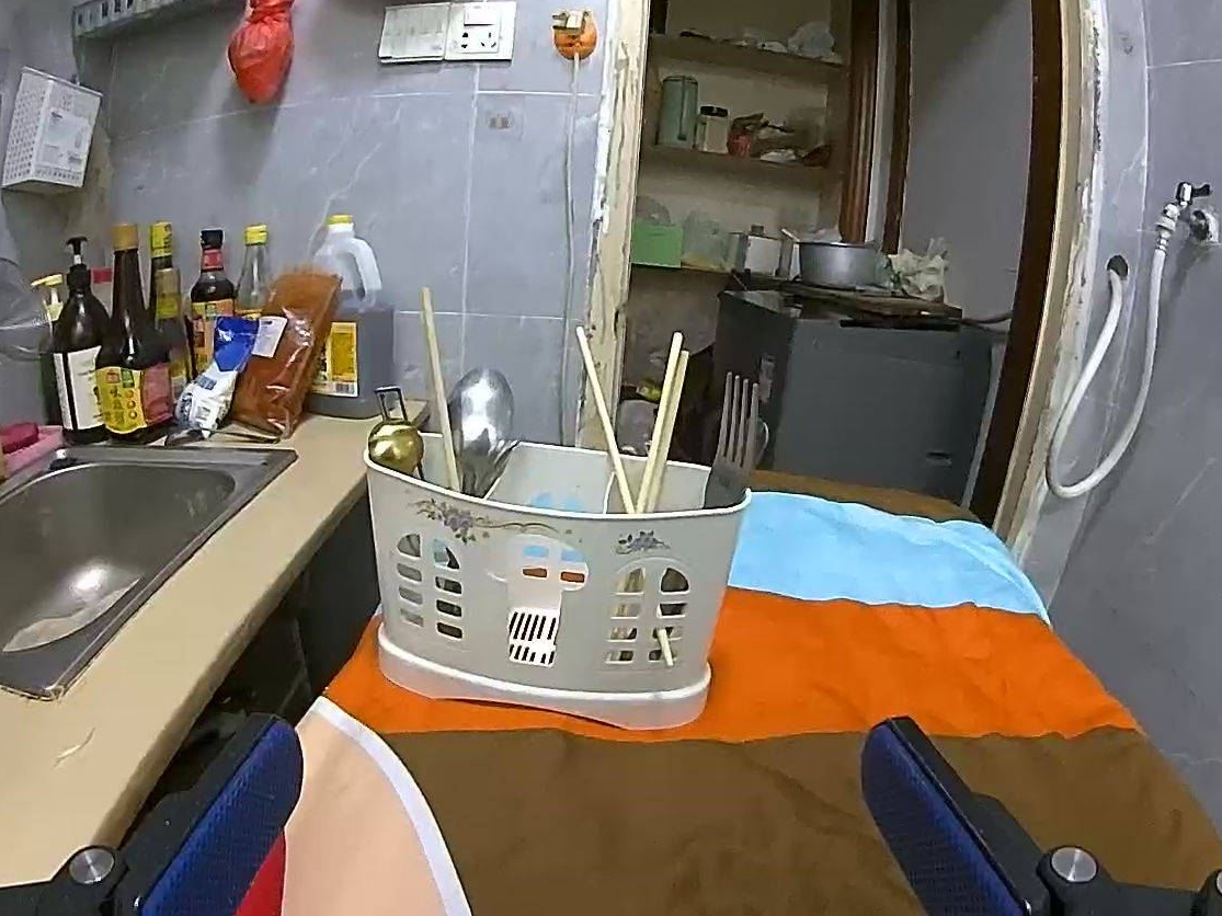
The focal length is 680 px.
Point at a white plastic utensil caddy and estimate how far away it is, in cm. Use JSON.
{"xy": [528, 595], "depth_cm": 31.5}
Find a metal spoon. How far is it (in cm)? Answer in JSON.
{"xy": [480, 407], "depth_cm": 35.6}
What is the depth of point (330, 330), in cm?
74.5
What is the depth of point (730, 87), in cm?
180.7
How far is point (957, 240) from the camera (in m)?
1.38
